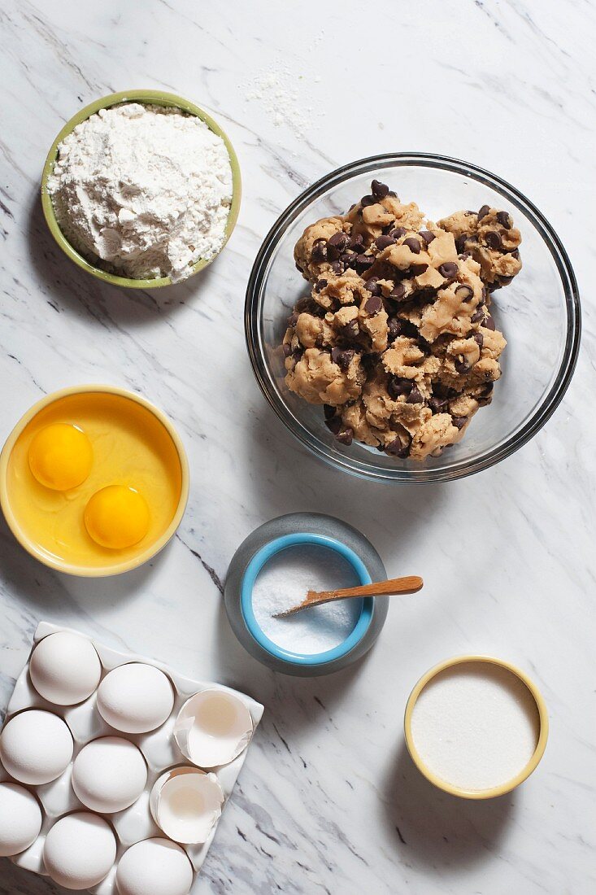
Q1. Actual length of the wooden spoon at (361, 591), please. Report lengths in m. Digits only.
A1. 0.093

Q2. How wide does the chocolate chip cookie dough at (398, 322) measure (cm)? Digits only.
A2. 13.3

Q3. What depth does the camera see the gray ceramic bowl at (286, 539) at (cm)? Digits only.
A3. 71.4

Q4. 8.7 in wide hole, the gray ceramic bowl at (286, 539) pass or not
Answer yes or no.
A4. Yes.

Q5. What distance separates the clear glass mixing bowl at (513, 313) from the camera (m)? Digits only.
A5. 0.712

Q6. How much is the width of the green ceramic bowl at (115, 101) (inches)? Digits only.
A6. 4.9

